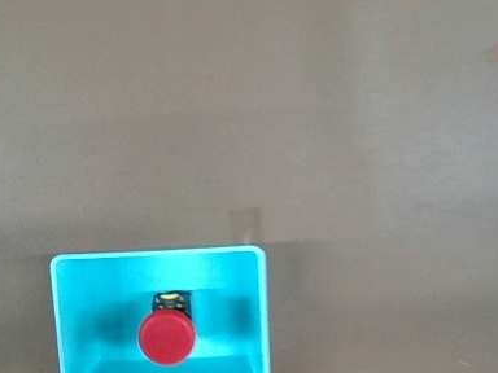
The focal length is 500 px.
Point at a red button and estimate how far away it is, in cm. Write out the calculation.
Position in the image: (167, 332)
Edge pixels: (139, 337), (195, 337)
Span in the image = 195 - 139 = 56 px
Physical span ≈ 3.7 cm
Distance = focal length · physical span / span in the image = 500 · 3.7 / 56 = 33.0 cm
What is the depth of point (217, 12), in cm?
38.0
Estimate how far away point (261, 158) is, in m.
0.393
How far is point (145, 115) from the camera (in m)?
0.391
